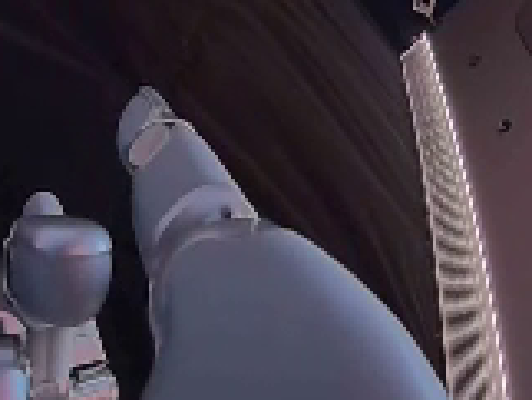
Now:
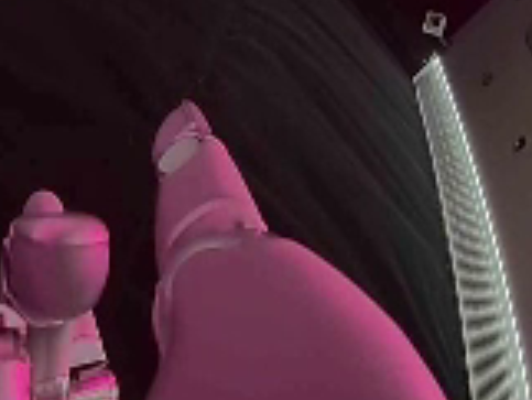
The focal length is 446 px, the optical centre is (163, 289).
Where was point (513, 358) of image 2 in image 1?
[490, 341]
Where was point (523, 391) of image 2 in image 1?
[498, 372]
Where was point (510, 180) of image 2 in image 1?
[493, 162]
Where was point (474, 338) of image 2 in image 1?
[451, 318]
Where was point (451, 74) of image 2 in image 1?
[438, 53]
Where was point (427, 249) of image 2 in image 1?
[408, 226]
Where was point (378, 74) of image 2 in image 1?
[366, 50]
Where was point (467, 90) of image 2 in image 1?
[454, 71]
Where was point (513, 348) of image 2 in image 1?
[490, 330]
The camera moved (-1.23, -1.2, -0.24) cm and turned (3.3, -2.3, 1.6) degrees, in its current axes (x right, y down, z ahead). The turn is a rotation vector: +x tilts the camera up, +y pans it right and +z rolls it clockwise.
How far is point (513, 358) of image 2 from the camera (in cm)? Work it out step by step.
In image 1: (490, 341)
Lens distortion: too large to triangulate
Depth: about 134.0 cm
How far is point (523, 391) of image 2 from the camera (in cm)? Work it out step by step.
In image 1: (498, 372)
Lens distortion: too large to triangulate
Depth: about 123.9 cm
